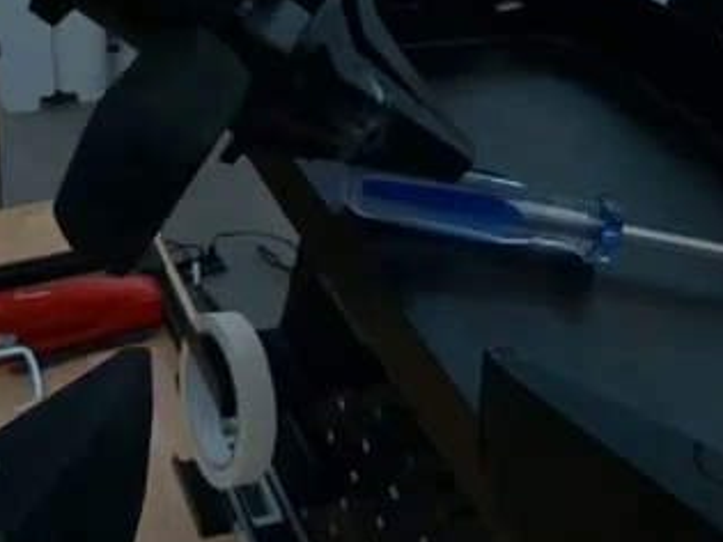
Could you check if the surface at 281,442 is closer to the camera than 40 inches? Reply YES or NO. YES
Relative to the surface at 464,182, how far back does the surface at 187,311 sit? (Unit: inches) 18.3 inches
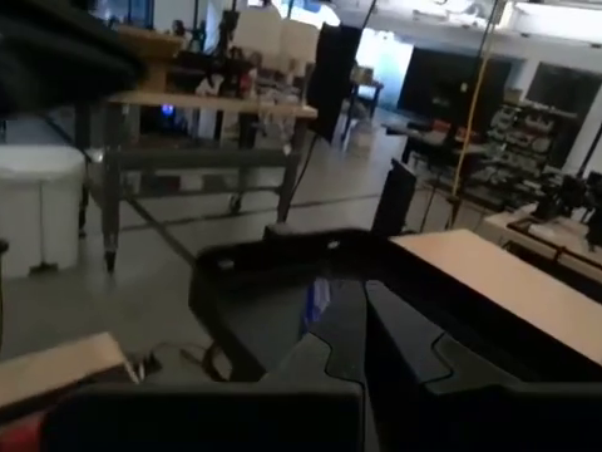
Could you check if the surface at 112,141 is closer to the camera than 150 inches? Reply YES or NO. YES
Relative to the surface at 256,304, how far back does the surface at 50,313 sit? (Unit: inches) 62.2 inches
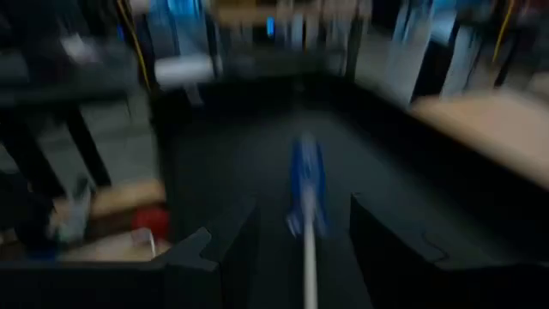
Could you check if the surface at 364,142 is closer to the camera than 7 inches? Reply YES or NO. NO
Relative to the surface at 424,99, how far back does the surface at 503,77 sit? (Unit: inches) 19.7 inches
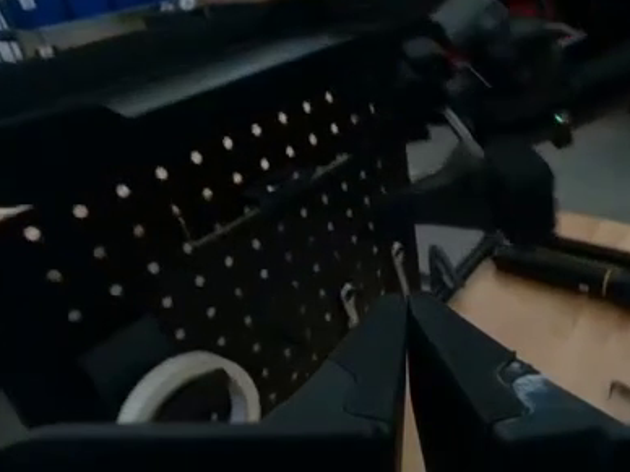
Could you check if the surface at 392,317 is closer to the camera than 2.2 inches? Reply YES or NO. NO
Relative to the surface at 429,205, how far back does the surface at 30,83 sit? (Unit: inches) 5.1 inches
